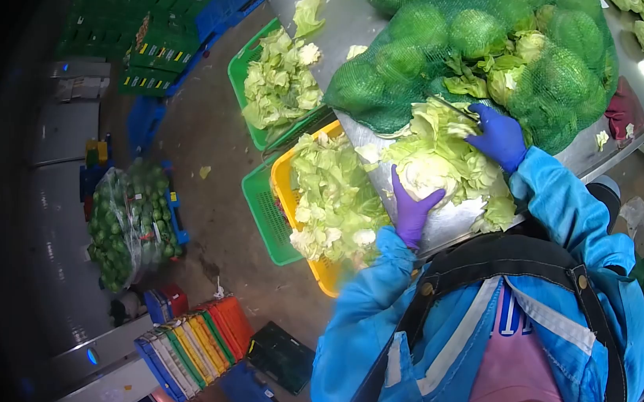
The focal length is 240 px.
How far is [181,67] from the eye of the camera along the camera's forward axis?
1.59 meters

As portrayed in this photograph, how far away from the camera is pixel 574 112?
224 millimetres

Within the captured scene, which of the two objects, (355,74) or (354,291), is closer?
(354,291)

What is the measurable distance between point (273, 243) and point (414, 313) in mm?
1215

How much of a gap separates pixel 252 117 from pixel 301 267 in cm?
103.0

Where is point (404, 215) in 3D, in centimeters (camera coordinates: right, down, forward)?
(14.6, 2.5, 41.5)

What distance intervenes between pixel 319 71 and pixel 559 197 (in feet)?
2.01

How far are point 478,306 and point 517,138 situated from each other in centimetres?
27.1

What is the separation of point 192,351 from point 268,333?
649 mm

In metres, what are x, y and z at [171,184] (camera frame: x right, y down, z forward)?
(-1.515, -0.182, 2.097)

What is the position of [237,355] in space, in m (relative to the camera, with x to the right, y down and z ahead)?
(-0.768, 1.297, 1.695)

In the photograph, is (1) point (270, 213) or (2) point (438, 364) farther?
(1) point (270, 213)

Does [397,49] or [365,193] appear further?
[365,193]

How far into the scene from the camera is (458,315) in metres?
0.18

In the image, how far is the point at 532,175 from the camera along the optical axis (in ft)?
0.82

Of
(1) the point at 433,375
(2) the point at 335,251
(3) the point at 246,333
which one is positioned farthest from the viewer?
(3) the point at 246,333

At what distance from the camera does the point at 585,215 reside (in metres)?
0.18

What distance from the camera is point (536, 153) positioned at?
247 mm

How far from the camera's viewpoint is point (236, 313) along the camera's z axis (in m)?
1.88

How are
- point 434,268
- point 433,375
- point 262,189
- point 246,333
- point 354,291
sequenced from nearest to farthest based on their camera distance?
point 433,375 < point 434,268 < point 354,291 < point 262,189 < point 246,333

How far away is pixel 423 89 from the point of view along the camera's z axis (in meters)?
0.43

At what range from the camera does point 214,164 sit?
1.81 metres

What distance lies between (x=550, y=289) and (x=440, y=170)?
0.28 metres
